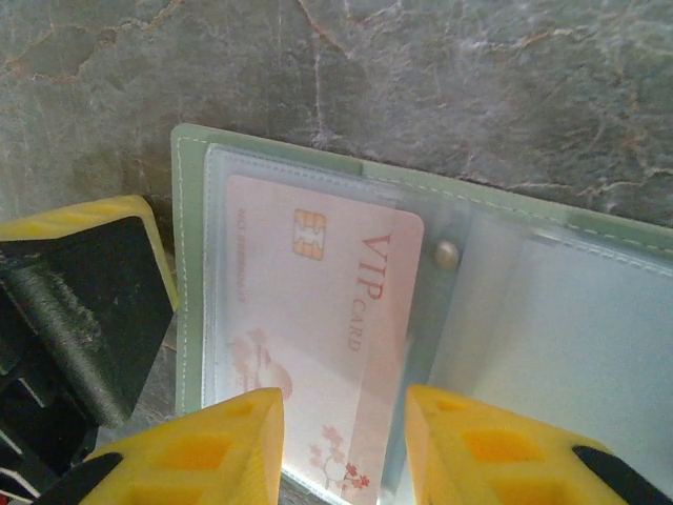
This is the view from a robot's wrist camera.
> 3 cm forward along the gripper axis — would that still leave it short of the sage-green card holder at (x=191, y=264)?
Yes.
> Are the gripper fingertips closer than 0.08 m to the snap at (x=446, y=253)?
Yes.
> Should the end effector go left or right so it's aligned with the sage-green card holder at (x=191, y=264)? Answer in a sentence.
With respect to the fingers, the sage-green card holder at (x=191, y=264) is located on the left.
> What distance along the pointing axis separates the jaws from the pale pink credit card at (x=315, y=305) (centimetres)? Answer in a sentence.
Projected onto the approach axis, the distance from the fingertips to the pale pink credit card at (x=315, y=305) comes to 2.5 cm.
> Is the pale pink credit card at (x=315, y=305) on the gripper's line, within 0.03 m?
Yes.
